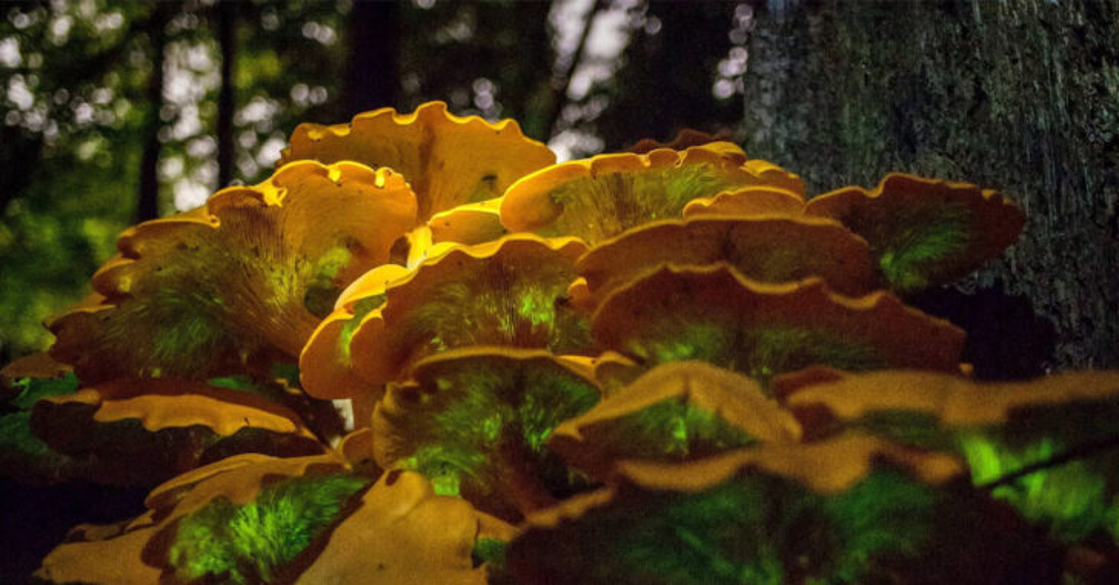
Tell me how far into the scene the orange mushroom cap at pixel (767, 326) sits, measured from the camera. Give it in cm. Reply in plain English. Relative to the camera, the orange mushroom cap at pixel (767, 326) sits at a depth of 26.1 centimeters.
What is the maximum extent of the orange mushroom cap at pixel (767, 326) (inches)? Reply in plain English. The maximum extent of the orange mushroom cap at pixel (767, 326) is roughly 4.1 inches.
